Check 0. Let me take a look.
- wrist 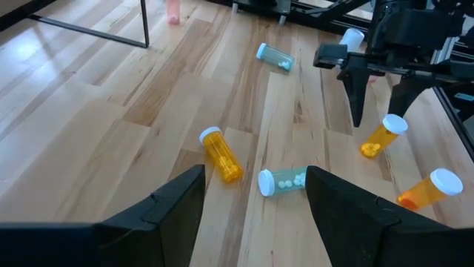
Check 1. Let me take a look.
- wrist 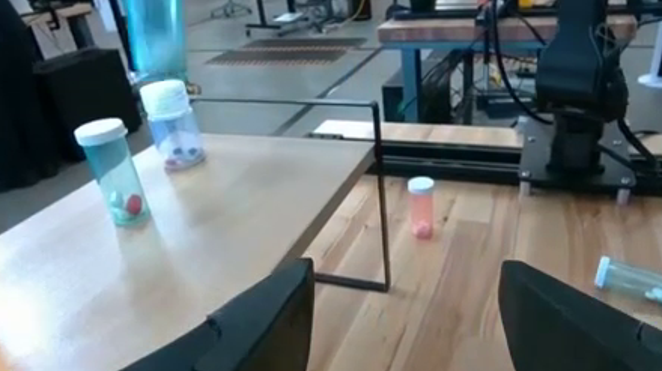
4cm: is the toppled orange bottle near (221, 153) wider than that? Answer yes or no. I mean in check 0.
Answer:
no
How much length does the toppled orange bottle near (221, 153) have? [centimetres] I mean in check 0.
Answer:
6.5
